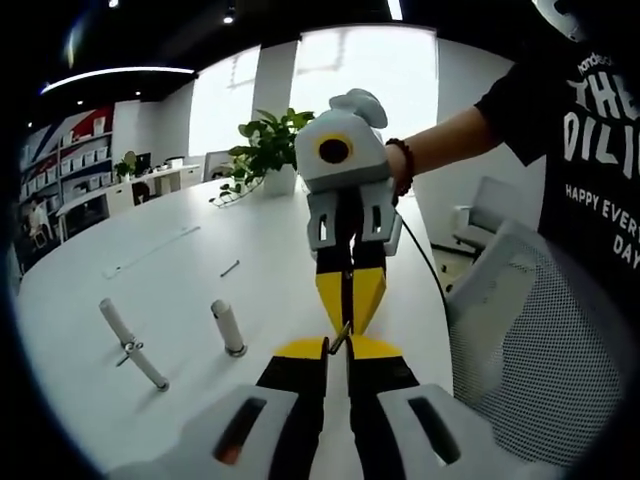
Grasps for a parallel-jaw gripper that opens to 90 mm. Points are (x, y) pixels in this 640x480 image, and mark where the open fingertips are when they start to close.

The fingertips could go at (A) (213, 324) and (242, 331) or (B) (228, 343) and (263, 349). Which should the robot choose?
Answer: A

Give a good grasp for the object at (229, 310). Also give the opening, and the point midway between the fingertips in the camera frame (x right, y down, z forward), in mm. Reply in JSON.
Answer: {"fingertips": [[209, 333], [247, 322]], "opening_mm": 42, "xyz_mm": [-102, 83, 178]}

